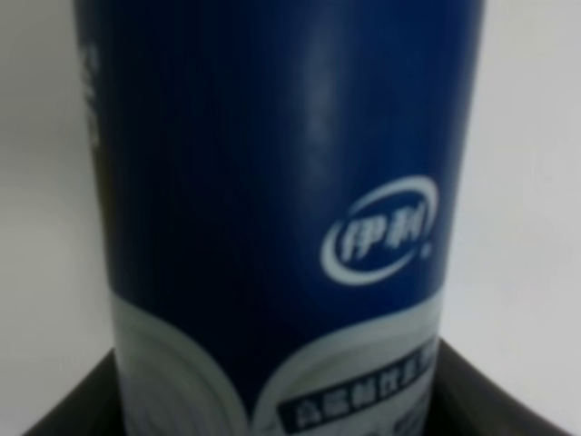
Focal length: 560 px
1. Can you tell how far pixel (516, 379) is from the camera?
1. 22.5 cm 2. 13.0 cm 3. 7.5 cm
1
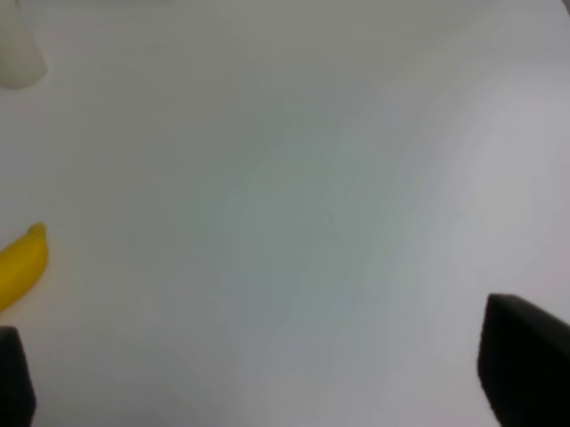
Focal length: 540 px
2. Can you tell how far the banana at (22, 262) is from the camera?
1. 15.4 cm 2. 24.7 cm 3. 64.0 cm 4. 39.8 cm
4
